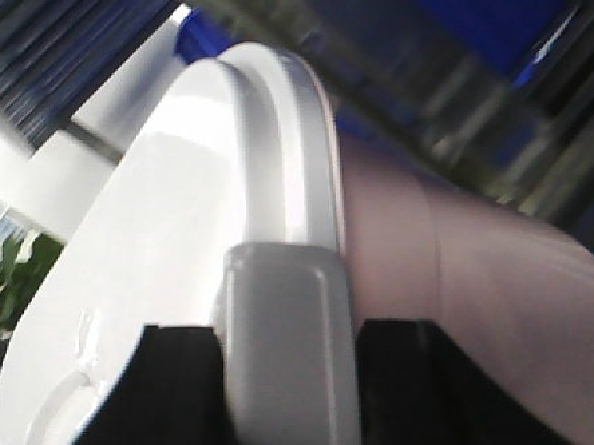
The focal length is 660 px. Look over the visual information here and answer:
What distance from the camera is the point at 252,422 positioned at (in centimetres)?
9.1

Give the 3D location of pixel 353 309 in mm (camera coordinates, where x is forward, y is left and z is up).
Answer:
(116, -10, -15)

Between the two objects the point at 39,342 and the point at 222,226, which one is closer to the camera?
the point at 222,226

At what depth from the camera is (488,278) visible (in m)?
0.15

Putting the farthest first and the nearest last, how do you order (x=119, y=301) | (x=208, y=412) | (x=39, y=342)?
1. (x=39, y=342)
2. (x=119, y=301)
3. (x=208, y=412)

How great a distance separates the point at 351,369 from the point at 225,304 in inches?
0.84

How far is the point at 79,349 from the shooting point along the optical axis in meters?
0.20

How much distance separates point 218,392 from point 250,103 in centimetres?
6.9

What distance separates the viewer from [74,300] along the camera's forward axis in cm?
22.4

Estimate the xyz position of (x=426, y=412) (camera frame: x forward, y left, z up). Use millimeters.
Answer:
(88, -17, -25)

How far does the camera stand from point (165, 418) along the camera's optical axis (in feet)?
0.27

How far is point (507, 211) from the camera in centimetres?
16.6

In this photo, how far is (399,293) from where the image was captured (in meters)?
0.13

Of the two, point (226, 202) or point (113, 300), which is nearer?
point (226, 202)

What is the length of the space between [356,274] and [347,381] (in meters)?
0.03

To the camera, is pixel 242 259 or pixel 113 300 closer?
pixel 242 259

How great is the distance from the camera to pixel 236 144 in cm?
13.4

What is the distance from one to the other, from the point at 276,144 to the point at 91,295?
0.10 m

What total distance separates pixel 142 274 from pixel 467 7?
708 millimetres

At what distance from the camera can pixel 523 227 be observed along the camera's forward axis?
6.29 inches

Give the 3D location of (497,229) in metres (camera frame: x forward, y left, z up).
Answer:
(0.154, -0.046, -0.001)

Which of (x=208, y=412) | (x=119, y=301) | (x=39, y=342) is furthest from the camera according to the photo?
(x=39, y=342)
